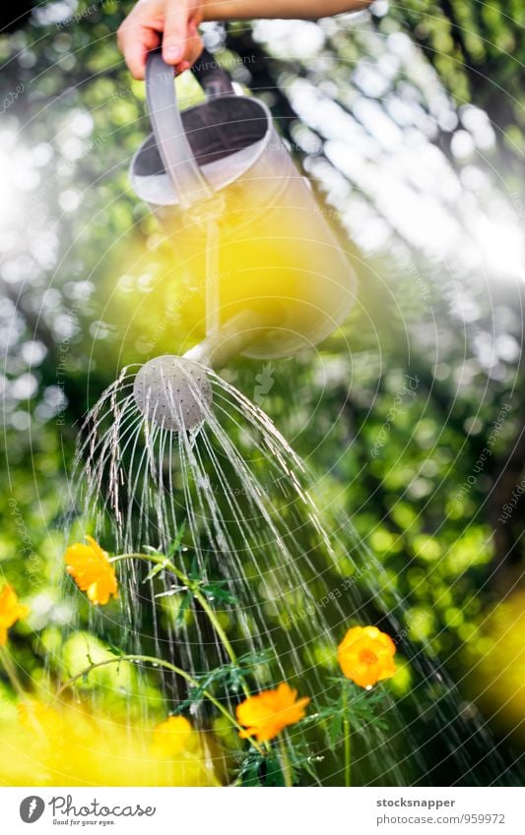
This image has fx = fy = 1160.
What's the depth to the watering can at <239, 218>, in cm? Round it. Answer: approximately 111 centimeters
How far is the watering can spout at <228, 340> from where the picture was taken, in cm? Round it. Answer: approximately 116 centimeters
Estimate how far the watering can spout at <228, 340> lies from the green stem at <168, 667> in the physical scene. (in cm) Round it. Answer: approximately 32 centimeters
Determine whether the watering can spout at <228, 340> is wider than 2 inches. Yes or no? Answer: no
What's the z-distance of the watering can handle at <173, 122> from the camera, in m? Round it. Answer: approximately 1.03 meters
